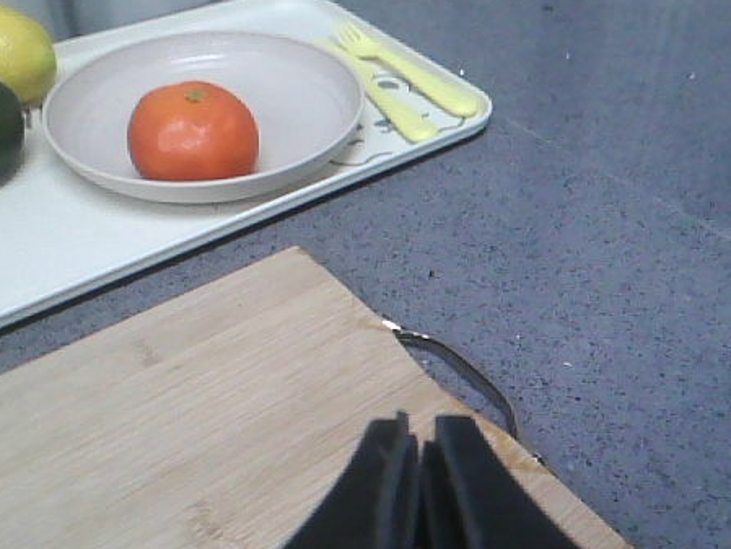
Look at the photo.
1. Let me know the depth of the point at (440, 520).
Somewhere near 10.1 cm.
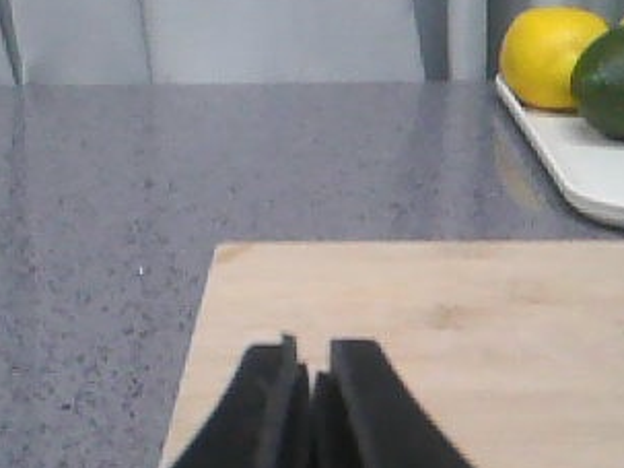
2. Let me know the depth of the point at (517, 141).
Somewhere near 55.6 cm.
